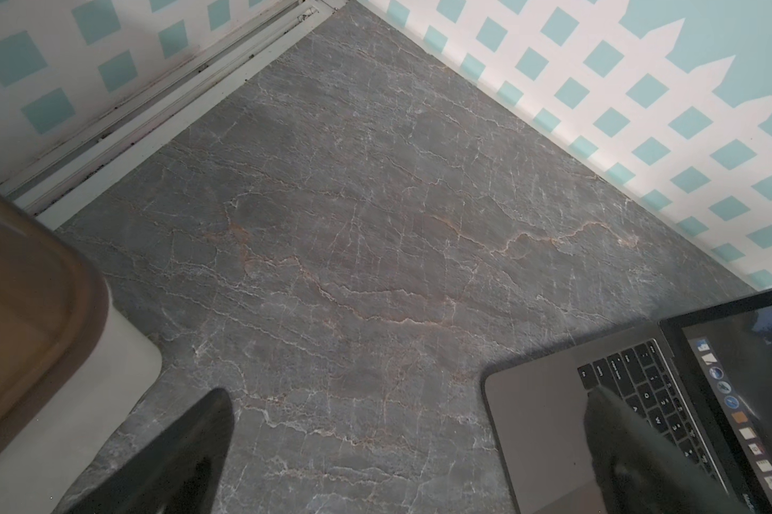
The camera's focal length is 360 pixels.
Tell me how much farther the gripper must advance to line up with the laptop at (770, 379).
Looks like 5.6 in.
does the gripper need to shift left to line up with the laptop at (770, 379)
no
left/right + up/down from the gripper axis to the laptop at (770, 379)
Move the gripper 12.0 in right and 6.5 in down.
